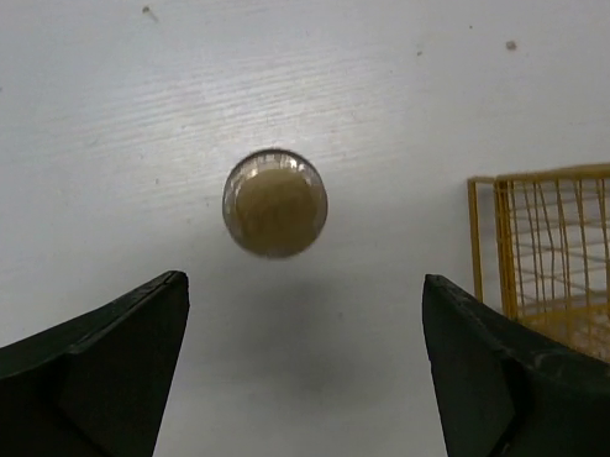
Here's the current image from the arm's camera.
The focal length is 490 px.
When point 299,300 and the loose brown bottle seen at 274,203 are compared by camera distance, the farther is point 299,300.
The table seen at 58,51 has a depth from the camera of 0.26 meters.
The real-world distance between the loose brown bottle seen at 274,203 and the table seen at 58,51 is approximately 0.20 meters.
